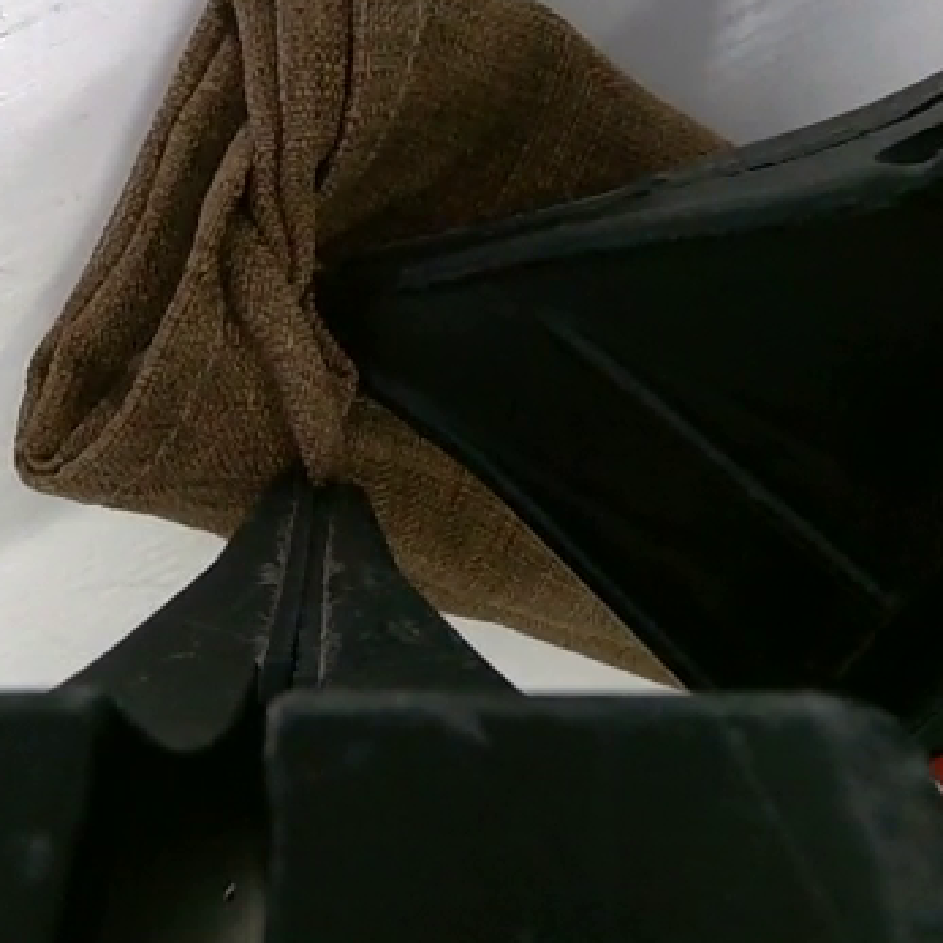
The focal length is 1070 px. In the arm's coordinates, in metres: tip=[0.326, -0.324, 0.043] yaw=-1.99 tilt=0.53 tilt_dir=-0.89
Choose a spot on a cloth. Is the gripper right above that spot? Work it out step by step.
Cloth: pixel (362, 96)
Spot straight below the gripper: (281, 416)
Offset right in the picture ≈ 0.009 m
Offset up in the picture ≈ 0.054 m
Picture right, in the arm's axes = (cos(yaw), sin(yaw)) = (cos(-1.99), sin(-1.99)) = (-0.407, -0.913)
Picture up, in the arm's axes = (-sin(yaw), cos(yaw)) = (0.913, -0.407)
Move = offset right * picture right + offset up * picture up = 0.009 * (-0.407, -0.913) + 0.054 * (0.913, -0.407) = (0.046, -0.030) m
Goal = tip + move = (0.326, -0.324) + (0.046, -0.030) = (0.372, -0.354) m
Length of the move = sqrt(0.046^2 + (-0.030)^2) = 0.055 m
Lined up (within 0.02 m)? 0.055 >= 0.02, so no
